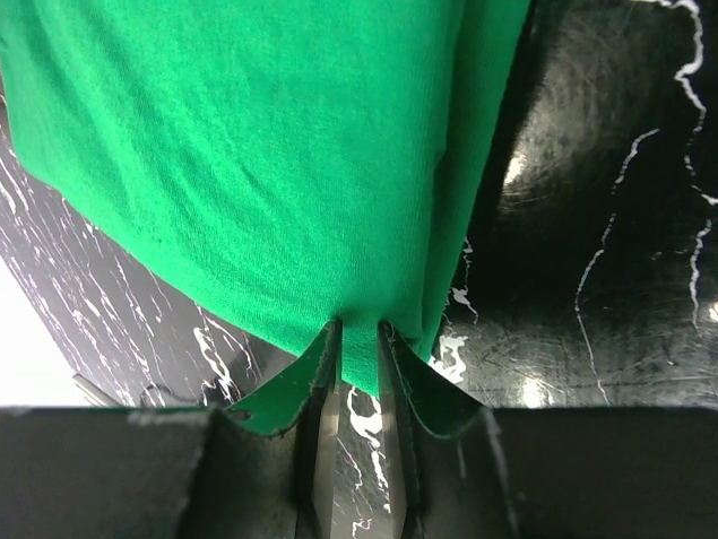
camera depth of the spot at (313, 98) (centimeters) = 11.6
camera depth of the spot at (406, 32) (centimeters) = 9.3
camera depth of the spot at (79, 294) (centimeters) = 43.4
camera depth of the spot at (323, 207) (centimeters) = 13.0
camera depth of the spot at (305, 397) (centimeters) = 8.7
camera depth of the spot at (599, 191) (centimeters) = 9.3
